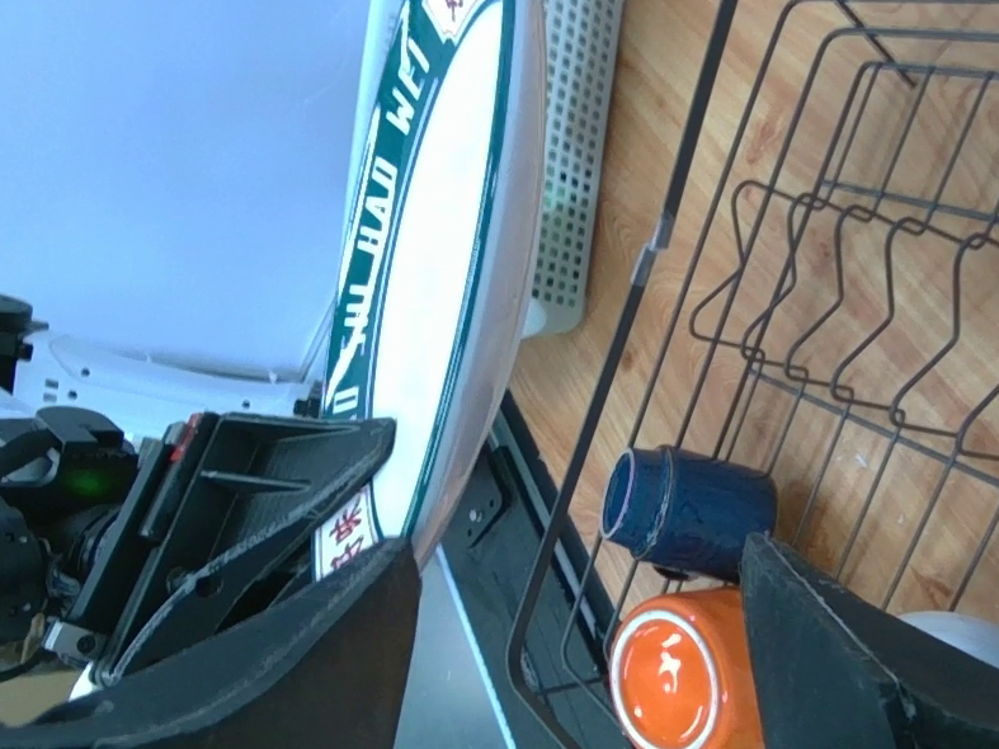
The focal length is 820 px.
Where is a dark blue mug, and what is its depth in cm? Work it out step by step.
Location: (689, 503)
Opposite edges: (672, 574), (704, 456)
Apparent span = √((704 − 672)² + (574 − 456)²) = 122 px
Actual span ≈ 6.5 cm
Distance = focal length × actual span ÷ apparent span = 820 × 6.5 ÷ 122 = 43.7 cm
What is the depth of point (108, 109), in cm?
71.8
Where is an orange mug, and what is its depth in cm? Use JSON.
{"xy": [678, 658], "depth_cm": 38.6}
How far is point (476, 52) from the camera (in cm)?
22.1
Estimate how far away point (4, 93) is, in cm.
68.4
